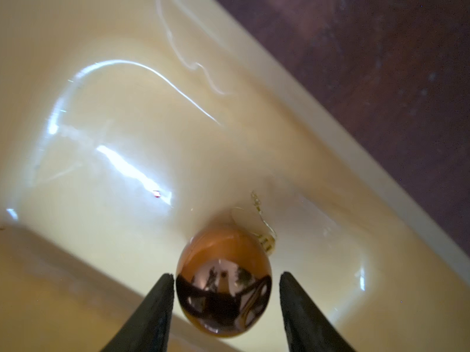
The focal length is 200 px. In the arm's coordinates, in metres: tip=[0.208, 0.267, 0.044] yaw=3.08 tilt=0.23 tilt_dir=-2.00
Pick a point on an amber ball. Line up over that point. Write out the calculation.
Amber ball: pixel (223, 283)
Spot straight below the gripper: (229, 285)
Gap right in the picture ≈ -0.004 m
Gap up in the picture ≈ 0.010 m
Picture right, in the arm's axes = (cos(yaw), sin(yaw)) = (cos(3.08), sin(3.08)) = (-0.998, 0.062)
Picture up, in the arm's axes = (-sin(yaw), cos(yaw)) = (-0.062, -0.998)
Move = gap right * picture right + gap up * picture up = -0.004 * (-0.998, 0.062) + 0.010 * (-0.062, -0.998) = (0.003, -0.010) m
New position = tip + move = (0.208, 0.267) + (0.003, -0.010) = (0.211, 0.257) m
Distance to move = sqrt(0.003^2 + (-0.010)^2) = 0.010 m
Already lined up (within 0.02 m)? 0.010 < 0.02, so yes
